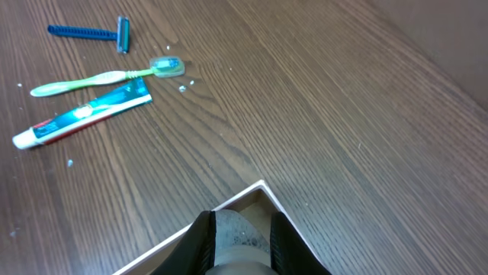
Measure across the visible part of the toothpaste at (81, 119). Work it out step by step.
Real size ≈ 2.2 cm
Edges: (77, 108), (85, 127)
Apparent size = √((85 - 77)² + (127 - 108)²) = 21 px
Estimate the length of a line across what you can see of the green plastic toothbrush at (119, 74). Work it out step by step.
Real size ≈ 18.3 cm
Edges: (37, 87), (184, 64)
Apparent size = √((184 - 37)² + (87 - 64)²) = 149 px
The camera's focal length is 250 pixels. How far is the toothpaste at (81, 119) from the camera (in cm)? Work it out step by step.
Depth = focal length × real size / apparent size = 250 × 2.2 / 21 = 26.2 cm
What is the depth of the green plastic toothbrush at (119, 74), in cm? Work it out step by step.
Depth = focal length × real size / apparent size = 250 × 18.3 / 149 = 30.7 cm
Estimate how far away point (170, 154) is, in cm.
27.2
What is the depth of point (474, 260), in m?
0.228
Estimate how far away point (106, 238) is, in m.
0.243
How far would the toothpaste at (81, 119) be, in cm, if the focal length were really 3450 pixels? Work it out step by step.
Depth = focal length × real size / apparent size = 3450 × 2.2 / 21 = 361.4 cm
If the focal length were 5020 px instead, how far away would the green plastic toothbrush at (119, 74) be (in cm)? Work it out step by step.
Depth = focal length × real size / apparent size = 5020 × 18.3 / 149 = 616.6 cm
